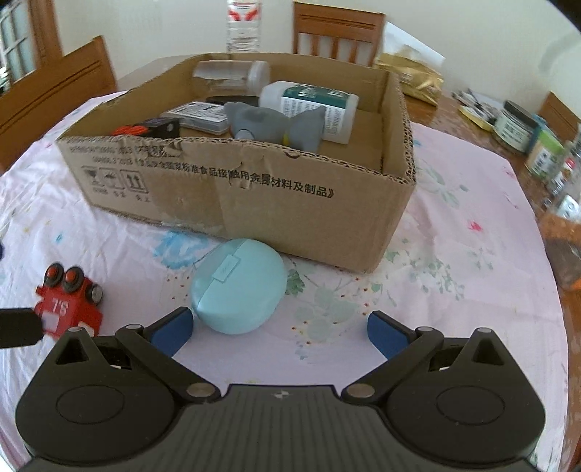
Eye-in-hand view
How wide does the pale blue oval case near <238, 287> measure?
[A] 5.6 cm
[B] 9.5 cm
A
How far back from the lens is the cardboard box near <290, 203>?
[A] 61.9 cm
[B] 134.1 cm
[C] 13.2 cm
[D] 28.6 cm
C
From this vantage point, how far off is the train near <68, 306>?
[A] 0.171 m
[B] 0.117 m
B
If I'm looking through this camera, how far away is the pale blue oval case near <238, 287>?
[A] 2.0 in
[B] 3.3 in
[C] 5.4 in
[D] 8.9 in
C
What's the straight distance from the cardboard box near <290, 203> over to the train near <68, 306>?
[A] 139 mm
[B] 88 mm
A
